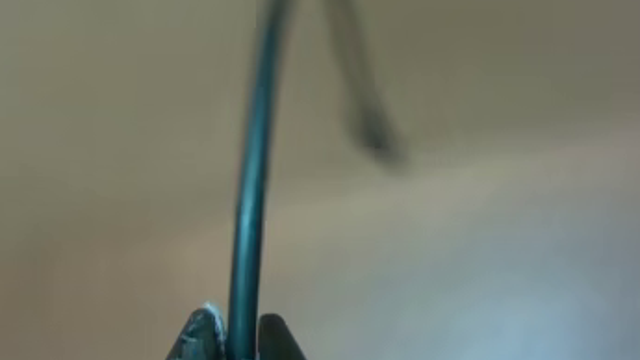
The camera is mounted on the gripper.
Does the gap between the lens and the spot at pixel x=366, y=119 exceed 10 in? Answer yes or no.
Yes
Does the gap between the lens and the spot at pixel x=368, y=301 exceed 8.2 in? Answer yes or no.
Yes
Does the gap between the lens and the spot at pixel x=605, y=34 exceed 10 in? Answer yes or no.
Yes
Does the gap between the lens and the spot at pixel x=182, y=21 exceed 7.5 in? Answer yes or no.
Yes
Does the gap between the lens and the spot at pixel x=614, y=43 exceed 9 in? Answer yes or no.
Yes
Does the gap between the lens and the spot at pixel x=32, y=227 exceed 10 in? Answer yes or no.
Yes
